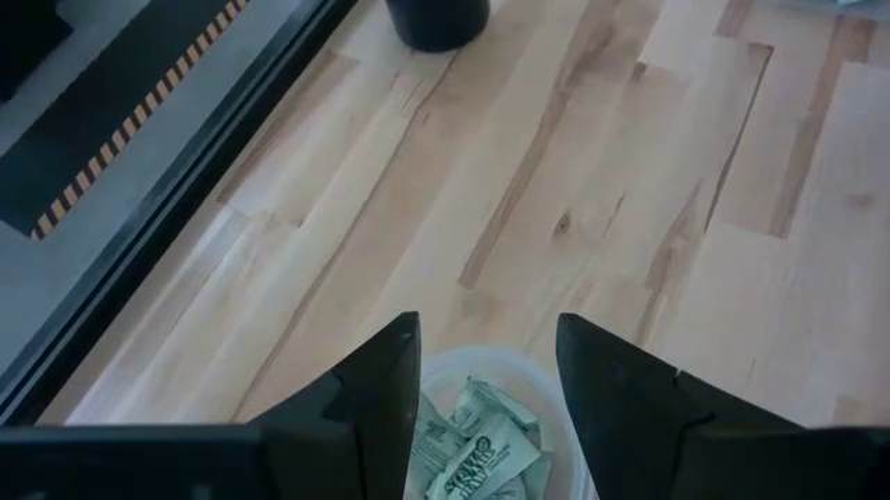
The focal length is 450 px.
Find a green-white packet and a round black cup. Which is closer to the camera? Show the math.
Green-white packet: at (498, 453), depth ≈ 22.6 cm
Round black cup: at (437, 22), depth ≈ 36.5 cm
Compare the depths: 22.6 < 36.5
Closer to the camera: green-white packet
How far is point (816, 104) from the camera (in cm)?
30.6
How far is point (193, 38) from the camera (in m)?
1.849
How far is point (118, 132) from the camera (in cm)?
171.5
